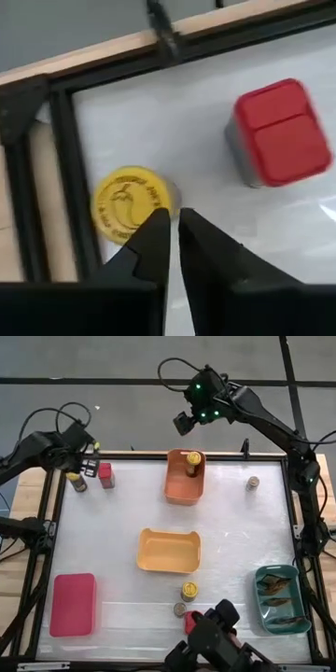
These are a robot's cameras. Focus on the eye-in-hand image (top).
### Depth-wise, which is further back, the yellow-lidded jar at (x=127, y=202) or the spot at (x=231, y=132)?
The spot at (x=231, y=132), by depth.

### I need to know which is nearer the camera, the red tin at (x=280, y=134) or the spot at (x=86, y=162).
The red tin at (x=280, y=134) sits closer.

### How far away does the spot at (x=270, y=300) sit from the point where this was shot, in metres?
I'd say 0.045m.

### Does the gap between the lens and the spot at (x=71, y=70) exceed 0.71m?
no

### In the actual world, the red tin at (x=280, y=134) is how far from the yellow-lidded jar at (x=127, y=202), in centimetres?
approx 10.8cm

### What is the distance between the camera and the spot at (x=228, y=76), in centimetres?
The camera is 29.2cm from the spot at (x=228, y=76).

